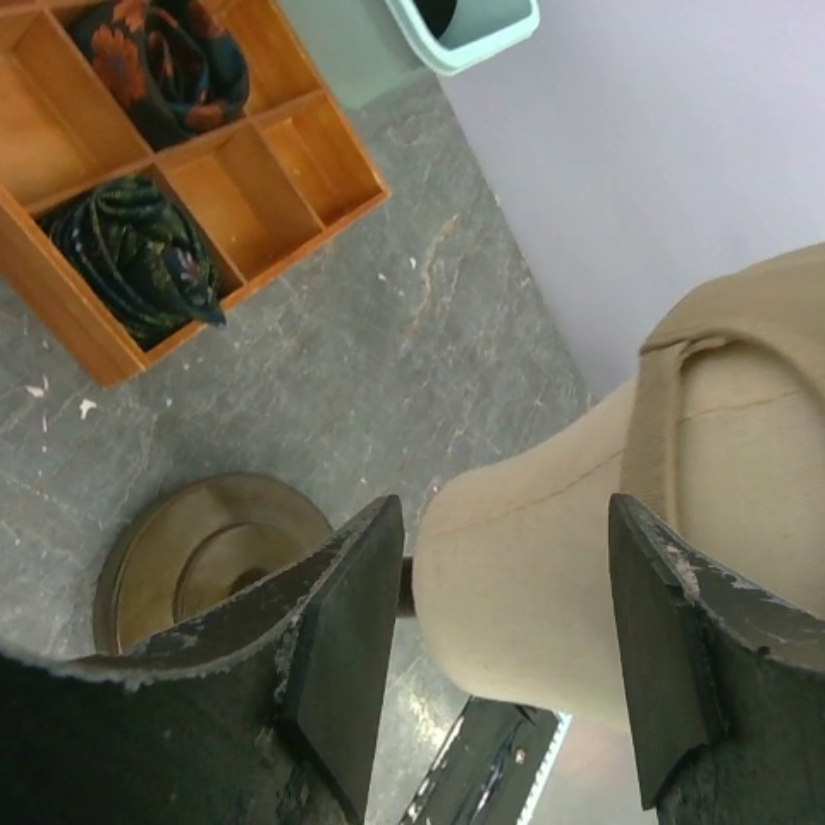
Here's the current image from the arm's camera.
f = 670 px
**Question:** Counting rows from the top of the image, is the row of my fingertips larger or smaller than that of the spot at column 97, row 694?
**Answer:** smaller

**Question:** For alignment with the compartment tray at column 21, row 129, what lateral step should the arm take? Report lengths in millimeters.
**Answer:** left 262

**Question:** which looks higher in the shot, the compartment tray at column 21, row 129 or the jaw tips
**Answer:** the compartment tray at column 21, row 129

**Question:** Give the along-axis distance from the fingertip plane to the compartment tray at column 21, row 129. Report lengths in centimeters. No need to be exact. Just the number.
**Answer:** 27

